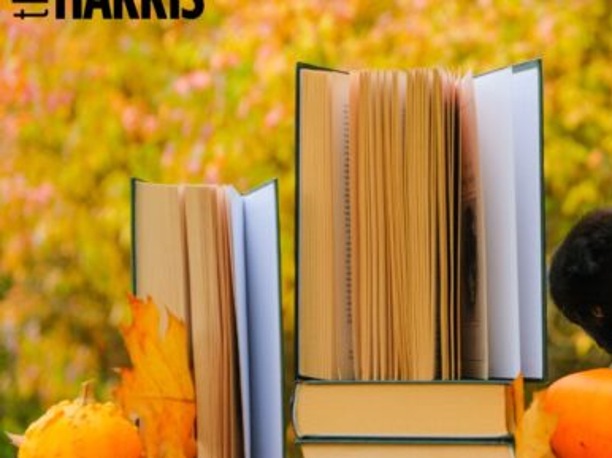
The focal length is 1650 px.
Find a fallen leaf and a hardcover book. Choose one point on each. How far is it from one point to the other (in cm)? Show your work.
Fallen leaf: pixel (519, 396), depth ≈ 104.8 cm
Hardcover book: pixel (419, 225), depth ≈ 107.9 cm
Offset in the image plane ≈ 12.6 cm
Depth offset = 107.9 - 104.8 = 3.1 cm
Distance = sqrt(offset in the image plane^2 + depth offset^2) = sqrt(12.6^2 + 3.1^2) = 13.0 cm
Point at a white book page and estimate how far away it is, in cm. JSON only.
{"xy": [528, 217], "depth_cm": 110.7}
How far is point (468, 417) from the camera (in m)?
1.053
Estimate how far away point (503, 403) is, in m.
1.051
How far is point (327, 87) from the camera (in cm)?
109.5
